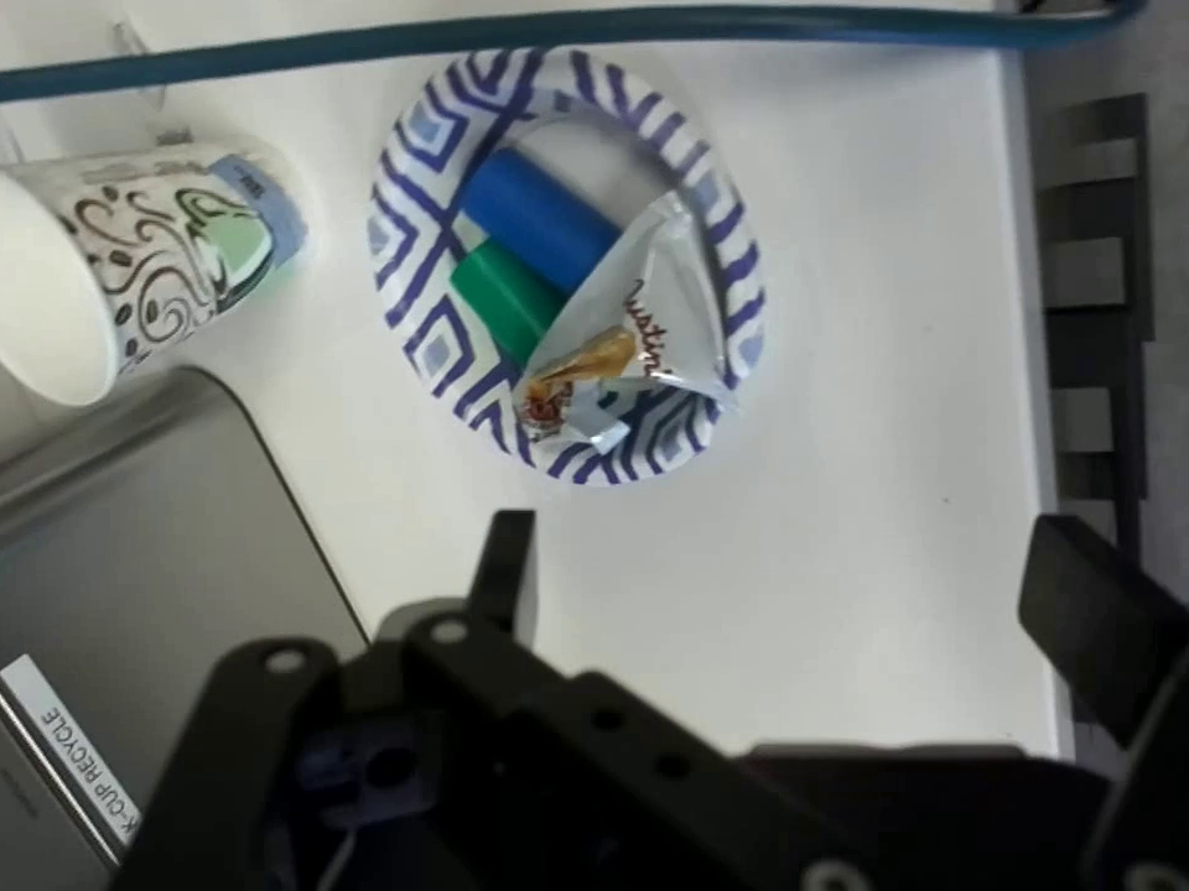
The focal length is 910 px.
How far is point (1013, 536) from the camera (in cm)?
30.3
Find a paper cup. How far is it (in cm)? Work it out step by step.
Pixel: (102, 251)
Endpoints: (112, 156), (131, 369)
Apparent size = √((131 − 112)² + (369 − 156)²) = 214 px
Actual size ≈ 7.7 cm
Depth = focal length × actual size ÷ apparent size = 910 × 7.7 ÷ 214 = 32.7 cm
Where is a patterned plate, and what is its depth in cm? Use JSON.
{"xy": [498, 90], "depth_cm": 27.9}
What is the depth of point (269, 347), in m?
0.448
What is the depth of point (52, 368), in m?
0.328
